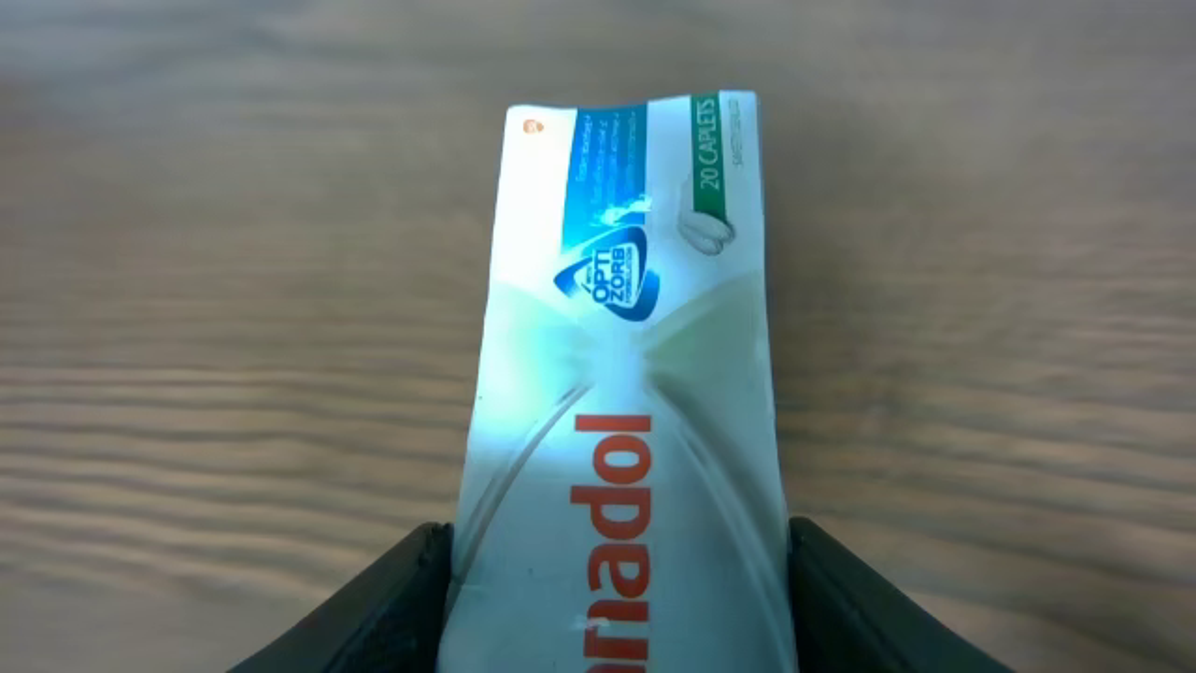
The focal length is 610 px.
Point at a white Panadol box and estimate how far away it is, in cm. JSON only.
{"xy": [621, 543], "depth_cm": 8.2}
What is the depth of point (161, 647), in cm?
20.3
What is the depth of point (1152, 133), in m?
0.199
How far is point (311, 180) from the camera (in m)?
0.259
